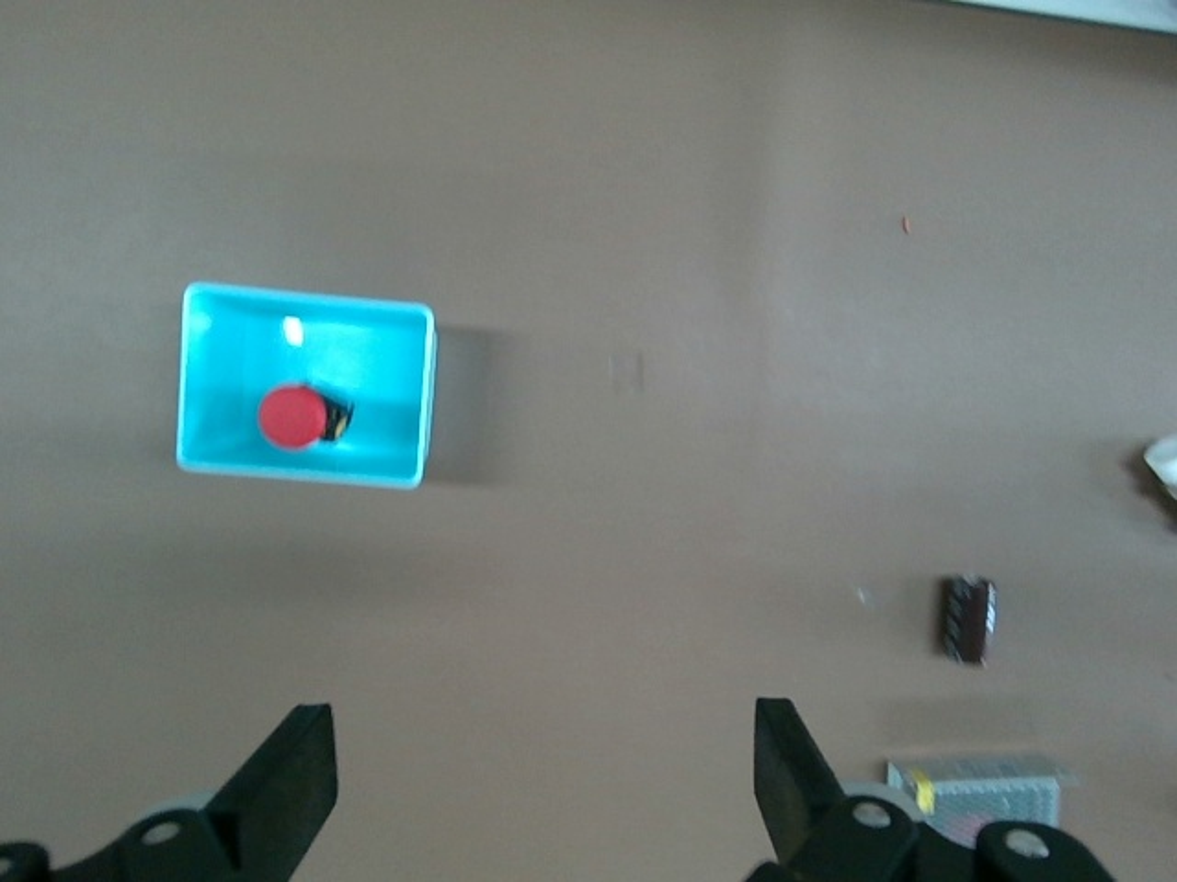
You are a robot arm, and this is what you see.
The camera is 0.506m above the tabletop.
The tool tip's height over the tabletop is 0.348m.
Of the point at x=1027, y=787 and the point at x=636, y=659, the point at x=636, y=659 is lower.
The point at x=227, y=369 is 0.021m above the tabletop.
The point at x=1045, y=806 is 0.035m above the tabletop.
